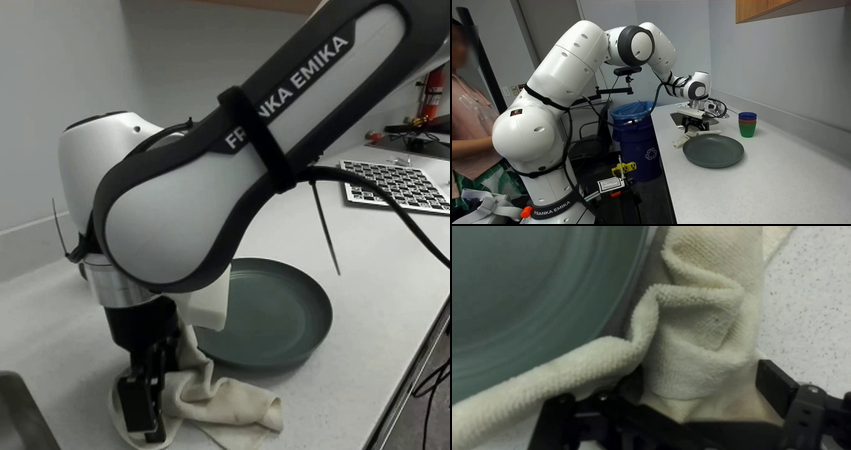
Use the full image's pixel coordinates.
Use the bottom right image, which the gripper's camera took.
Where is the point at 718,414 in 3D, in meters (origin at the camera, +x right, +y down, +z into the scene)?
(0.047, 0.053, 0.161)

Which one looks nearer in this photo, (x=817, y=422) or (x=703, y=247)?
(x=817, y=422)

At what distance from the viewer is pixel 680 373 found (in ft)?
0.432

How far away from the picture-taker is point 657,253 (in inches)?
5.01

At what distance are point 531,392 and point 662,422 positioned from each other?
63 millimetres

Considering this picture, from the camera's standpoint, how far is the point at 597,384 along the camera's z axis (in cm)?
11.8

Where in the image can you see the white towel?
(698, 347)

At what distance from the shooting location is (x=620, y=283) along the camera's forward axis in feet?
0.444

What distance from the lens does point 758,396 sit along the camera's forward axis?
163 millimetres

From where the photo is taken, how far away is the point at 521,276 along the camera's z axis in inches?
5.03

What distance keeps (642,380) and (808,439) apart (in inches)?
3.45

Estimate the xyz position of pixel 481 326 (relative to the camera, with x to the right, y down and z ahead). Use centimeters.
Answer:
(-9.6, -0.7, 12.8)

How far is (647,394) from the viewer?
14.3 centimetres

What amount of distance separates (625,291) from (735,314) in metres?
0.065

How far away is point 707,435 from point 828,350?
150mm

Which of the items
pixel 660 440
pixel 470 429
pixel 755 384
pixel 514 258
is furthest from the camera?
pixel 755 384

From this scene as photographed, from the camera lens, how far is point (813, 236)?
0.156 metres

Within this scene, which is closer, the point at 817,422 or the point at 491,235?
the point at 817,422
